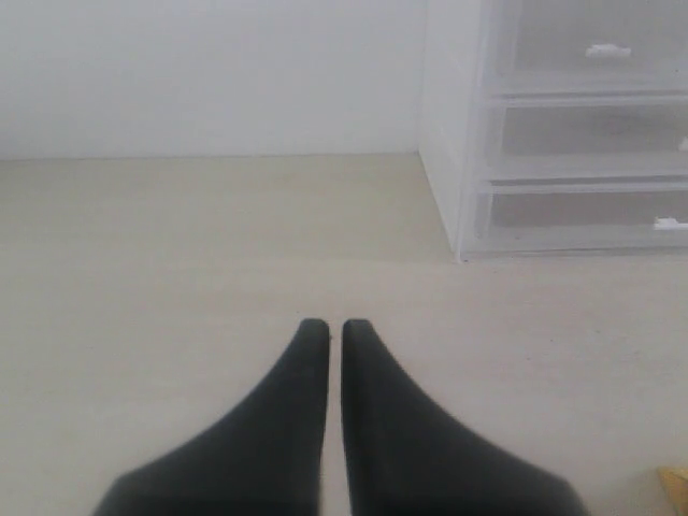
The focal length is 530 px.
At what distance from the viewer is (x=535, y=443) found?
0.316 m

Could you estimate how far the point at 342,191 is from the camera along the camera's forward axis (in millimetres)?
601

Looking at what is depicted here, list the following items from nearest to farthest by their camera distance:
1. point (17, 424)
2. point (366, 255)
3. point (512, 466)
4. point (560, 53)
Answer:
point (512, 466)
point (17, 424)
point (560, 53)
point (366, 255)

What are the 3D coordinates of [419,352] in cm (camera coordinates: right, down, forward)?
(5.6, 8.5, 38.2)

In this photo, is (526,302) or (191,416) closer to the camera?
(191,416)

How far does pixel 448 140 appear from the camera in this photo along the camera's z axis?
19.52 inches

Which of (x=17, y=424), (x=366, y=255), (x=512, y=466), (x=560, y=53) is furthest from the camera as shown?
(x=366, y=255)

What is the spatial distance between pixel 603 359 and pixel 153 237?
1.348 ft

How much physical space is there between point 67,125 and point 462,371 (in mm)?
575

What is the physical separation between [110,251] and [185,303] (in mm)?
124

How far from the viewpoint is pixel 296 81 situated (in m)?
0.639

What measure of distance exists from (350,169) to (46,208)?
34.6cm

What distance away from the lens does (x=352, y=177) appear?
2.078 feet

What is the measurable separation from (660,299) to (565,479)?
0.670 ft

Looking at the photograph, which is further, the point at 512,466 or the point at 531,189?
the point at 531,189

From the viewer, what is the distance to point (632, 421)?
327mm

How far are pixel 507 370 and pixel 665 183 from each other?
8.70 inches

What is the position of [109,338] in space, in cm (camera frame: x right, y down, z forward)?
(-17.7, 7.9, 40.5)

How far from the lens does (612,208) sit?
0.461m

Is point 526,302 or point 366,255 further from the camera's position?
point 366,255

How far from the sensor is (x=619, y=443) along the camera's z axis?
315mm

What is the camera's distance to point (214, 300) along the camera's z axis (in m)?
0.440

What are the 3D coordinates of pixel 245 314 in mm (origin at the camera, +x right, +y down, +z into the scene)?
(-77, 64, 424)
